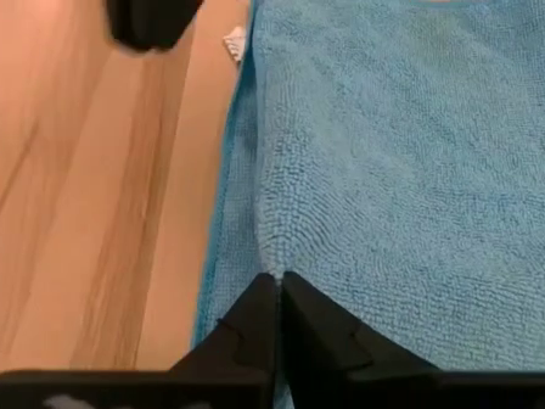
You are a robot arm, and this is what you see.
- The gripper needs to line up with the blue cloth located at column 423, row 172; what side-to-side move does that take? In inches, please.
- From here, 2.9 in to the right.
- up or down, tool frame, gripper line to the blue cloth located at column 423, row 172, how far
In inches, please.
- Go 0.6 in up.
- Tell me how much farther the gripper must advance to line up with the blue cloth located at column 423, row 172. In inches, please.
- I'd say 3.1 in.
